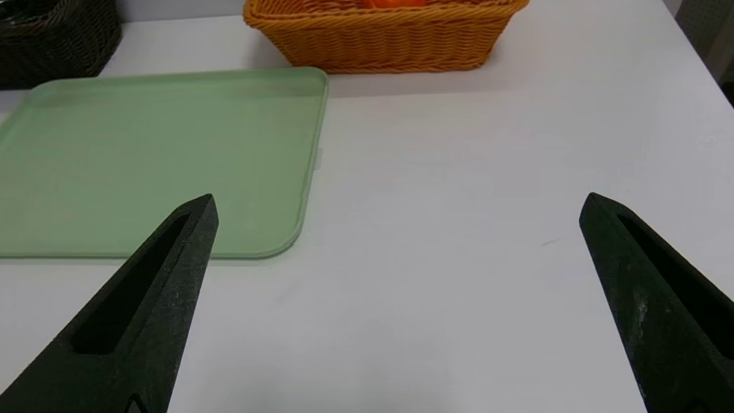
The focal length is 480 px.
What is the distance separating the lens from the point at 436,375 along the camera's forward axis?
319 mm

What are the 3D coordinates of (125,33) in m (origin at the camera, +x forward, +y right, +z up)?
(0.683, -0.347, 0.248)

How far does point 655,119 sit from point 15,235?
0.618 m

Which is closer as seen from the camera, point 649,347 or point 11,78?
point 649,347

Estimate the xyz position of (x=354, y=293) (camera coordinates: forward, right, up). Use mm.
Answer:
(366, -10, -67)

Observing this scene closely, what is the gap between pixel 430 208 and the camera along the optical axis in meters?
0.416

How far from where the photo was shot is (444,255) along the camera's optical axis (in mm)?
382

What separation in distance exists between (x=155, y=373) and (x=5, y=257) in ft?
1.462

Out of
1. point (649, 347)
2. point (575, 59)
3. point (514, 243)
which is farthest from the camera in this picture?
point (575, 59)

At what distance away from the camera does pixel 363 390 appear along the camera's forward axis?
316 millimetres

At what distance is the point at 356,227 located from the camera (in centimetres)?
40.9

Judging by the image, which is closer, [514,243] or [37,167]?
[514,243]

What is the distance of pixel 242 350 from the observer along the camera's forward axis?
34.3 cm

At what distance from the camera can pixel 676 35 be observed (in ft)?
1.814

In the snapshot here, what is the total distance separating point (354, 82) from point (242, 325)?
31.1 cm

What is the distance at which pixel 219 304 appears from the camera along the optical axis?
1.215ft

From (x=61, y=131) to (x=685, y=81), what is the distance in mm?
676

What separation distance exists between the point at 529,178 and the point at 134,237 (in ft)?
1.172

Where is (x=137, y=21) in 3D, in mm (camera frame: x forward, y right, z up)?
(702, -338, 272)

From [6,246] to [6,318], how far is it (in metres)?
0.083

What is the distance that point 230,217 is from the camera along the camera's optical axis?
0.427m

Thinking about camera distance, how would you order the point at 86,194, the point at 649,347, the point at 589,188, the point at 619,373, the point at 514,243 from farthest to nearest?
the point at 86,194, the point at 589,188, the point at 514,243, the point at 619,373, the point at 649,347

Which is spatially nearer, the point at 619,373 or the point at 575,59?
the point at 619,373
